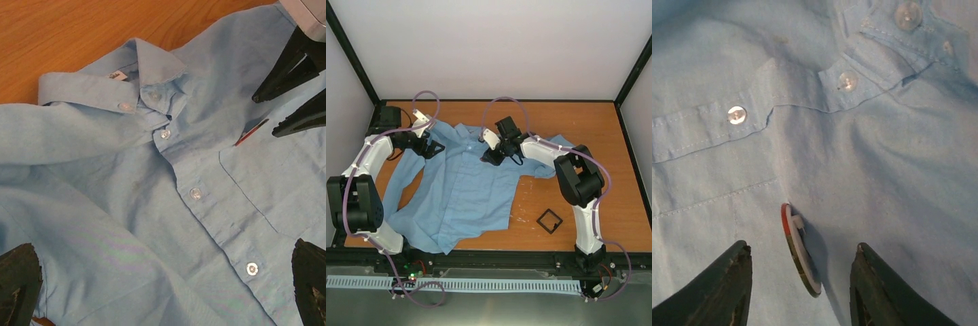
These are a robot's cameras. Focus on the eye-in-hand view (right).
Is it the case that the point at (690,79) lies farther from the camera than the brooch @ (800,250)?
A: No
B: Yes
B: Yes
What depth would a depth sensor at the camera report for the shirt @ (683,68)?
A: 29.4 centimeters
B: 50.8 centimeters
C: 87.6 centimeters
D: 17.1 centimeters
D: 17.1 centimeters
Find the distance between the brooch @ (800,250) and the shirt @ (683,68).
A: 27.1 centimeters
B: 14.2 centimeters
B: 14.2 centimeters
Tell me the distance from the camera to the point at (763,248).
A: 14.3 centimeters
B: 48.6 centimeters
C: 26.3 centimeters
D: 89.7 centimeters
A: 14.3 centimeters
